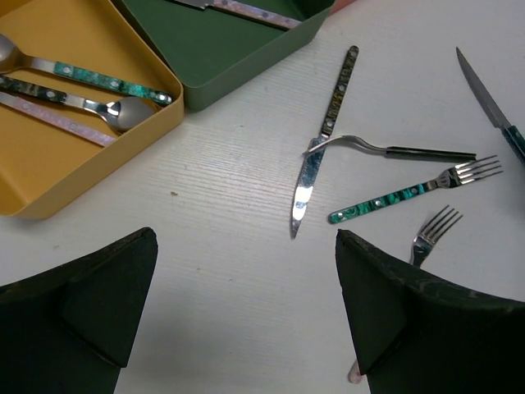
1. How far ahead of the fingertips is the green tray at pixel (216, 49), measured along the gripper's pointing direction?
about 11 inches
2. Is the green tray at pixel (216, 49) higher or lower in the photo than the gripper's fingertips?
higher
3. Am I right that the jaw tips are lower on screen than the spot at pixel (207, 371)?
no
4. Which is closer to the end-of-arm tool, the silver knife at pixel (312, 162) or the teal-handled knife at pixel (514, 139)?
the silver knife
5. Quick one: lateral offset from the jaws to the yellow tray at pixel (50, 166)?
left by 8 inches
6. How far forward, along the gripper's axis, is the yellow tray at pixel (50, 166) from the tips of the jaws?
about 5 inches
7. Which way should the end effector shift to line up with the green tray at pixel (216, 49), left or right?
left
